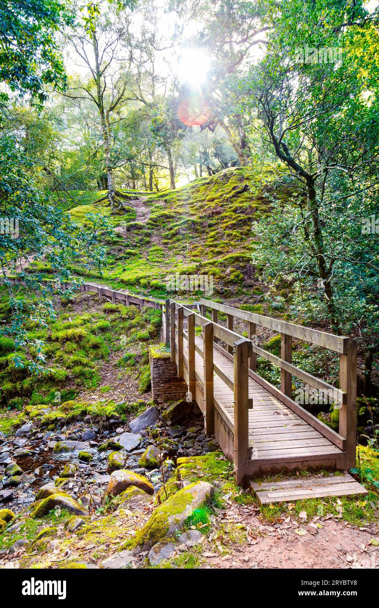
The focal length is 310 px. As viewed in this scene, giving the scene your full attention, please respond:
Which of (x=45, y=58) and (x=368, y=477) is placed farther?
(x=45, y=58)

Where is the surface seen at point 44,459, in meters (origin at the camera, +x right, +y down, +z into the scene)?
(-3.11, 3.35, 6.67)

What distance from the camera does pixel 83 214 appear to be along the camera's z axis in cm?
2320

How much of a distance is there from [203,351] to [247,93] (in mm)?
5648

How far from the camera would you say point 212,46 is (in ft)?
61.2

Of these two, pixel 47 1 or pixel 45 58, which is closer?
pixel 47 1

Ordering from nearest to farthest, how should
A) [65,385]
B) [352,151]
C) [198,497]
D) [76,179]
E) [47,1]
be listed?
[198,497] → [47,1] → [352,151] → [65,385] → [76,179]

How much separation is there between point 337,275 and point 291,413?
13.8 feet

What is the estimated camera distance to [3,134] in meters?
6.59

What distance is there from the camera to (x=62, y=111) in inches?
1242

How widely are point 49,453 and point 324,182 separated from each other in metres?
8.91

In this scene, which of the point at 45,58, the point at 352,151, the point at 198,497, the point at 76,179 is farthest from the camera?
the point at 76,179

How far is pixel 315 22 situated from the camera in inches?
229

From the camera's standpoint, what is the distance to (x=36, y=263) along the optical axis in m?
16.0

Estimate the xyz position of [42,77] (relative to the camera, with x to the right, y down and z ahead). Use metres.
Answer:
(-2.75, -4.23, 5.79)

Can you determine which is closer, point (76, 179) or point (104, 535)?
point (104, 535)

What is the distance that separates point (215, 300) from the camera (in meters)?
12.6

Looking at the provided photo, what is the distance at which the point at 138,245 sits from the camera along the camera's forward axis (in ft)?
65.8

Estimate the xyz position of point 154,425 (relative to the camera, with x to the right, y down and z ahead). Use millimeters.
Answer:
(-862, 3009, 7688)

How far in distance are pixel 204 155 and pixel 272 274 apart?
27.4 meters

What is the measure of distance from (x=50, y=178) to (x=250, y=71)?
21.2m

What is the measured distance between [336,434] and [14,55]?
7.47m

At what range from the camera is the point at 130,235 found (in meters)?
21.0
